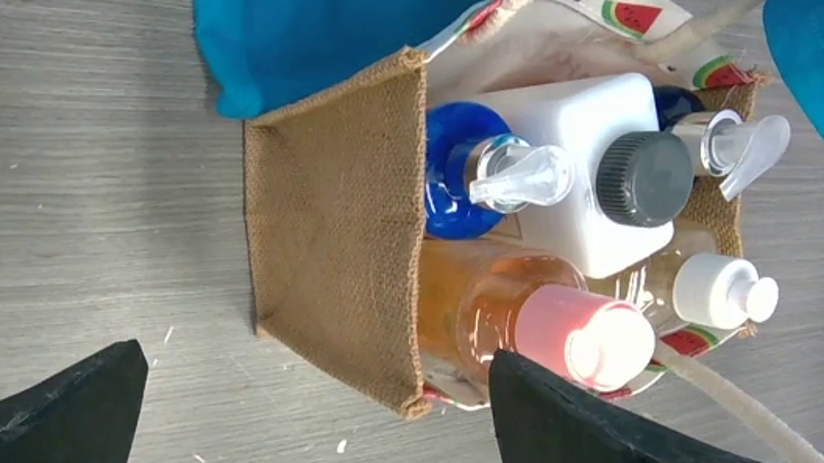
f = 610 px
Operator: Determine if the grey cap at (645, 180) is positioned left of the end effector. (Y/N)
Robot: N
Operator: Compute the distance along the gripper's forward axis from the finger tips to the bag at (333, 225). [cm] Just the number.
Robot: 10.8
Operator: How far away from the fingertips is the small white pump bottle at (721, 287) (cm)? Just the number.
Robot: 19.3
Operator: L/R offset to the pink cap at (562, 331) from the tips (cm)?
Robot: right 7.9
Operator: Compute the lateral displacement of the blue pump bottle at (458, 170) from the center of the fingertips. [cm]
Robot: right 5.1
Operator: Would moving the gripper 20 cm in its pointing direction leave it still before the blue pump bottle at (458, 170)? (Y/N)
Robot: N
